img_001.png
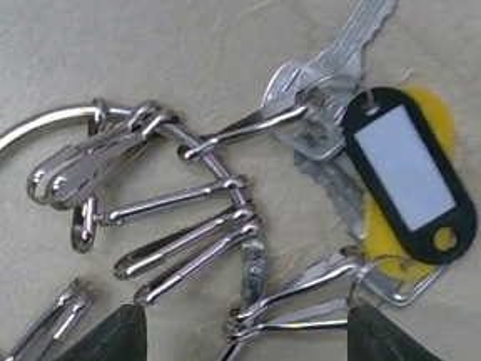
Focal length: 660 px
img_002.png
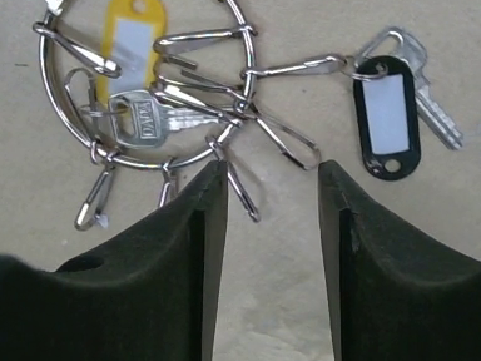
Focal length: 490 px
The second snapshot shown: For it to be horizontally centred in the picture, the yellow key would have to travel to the right.
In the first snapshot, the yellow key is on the right.
